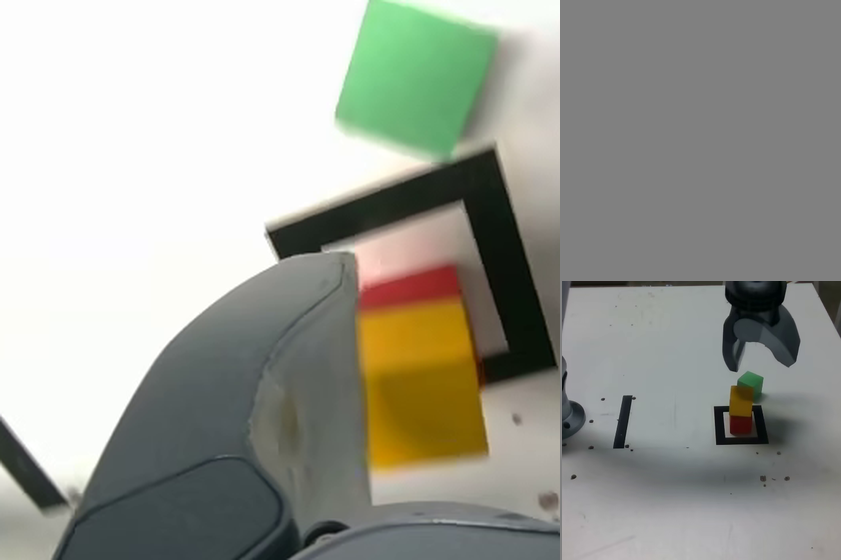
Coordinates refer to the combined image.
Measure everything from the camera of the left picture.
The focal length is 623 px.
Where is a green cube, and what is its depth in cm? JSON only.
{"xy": [414, 73], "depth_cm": 18.8}
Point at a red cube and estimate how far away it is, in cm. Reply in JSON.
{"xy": [408, 287], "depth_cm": 24.8}
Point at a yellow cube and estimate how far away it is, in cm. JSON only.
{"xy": [423, 379], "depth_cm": 19.9}
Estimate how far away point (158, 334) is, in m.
0.284
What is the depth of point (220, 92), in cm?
23.2
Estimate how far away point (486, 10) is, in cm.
21.3
